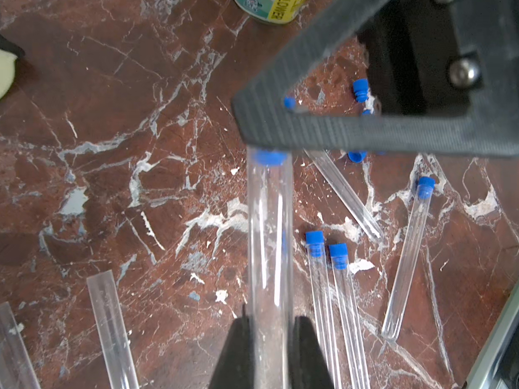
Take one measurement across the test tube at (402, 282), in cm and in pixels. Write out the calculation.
True size ≈ 15.9 cm
Endpoints: (388, 341), (428, 176)
Size in the image = sqrt((428 - 388)^2 + (341 - 176)^2) = 170 px
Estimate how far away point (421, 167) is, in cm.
32.5
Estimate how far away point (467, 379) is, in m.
0.281
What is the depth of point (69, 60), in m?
0.222
